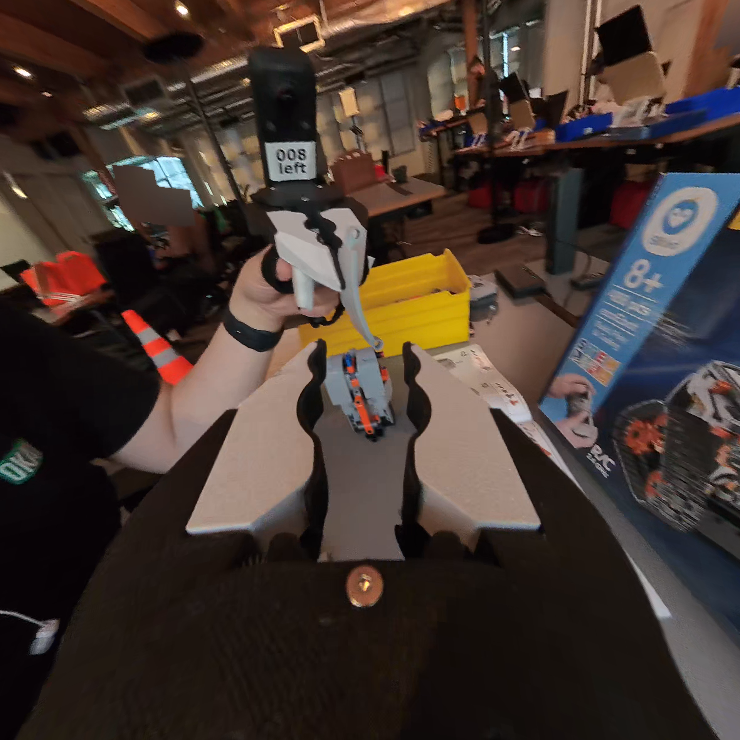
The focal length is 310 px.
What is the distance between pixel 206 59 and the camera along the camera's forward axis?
495.5 centimetres

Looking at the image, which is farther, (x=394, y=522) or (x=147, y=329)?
(x=147, y=329)

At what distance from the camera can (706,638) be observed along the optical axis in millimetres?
192

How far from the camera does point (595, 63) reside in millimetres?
4006

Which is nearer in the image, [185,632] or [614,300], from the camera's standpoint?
[185,632]

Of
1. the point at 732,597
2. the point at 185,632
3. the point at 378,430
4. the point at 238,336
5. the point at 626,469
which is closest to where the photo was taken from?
the point at 185,632

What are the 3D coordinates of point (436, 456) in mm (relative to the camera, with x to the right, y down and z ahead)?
(17, 22, 78)

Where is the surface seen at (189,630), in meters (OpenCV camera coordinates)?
(-0.026, 0.038, 0.045)

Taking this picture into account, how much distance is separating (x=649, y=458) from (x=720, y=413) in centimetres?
5.5

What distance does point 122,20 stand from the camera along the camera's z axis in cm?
368.5

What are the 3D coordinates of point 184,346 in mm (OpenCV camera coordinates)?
(-1755, -224, 2936)

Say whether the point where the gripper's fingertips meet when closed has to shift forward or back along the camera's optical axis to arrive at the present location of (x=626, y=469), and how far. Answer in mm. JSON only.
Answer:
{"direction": "forward", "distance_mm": 89}

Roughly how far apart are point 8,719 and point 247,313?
348 millimetres

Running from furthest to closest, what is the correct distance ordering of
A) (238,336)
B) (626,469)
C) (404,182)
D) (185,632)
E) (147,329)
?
1. (404,182)
2. (147,329)
3. (238,336)
4. (626,469)
5. (185,632)

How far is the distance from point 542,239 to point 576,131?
82.5cm

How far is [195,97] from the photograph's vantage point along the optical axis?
7.115 ft

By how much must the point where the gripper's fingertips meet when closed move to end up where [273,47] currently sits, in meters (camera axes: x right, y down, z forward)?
(-0.062, -0.197, 0.050)

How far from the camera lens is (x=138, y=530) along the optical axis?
0.204 ft

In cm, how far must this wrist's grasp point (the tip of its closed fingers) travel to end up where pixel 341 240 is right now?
7.9

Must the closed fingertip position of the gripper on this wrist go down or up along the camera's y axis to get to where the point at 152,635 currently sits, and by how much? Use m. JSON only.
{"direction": "down", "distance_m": 0.052}

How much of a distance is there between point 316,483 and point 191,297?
3.664 meters

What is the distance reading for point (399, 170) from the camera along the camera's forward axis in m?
2.210

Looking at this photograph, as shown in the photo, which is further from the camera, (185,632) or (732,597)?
(732,597)

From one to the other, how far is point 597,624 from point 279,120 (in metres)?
0.302

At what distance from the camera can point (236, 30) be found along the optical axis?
4732 mm

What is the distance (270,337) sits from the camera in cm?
33.9

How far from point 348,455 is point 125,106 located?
24.146 feet
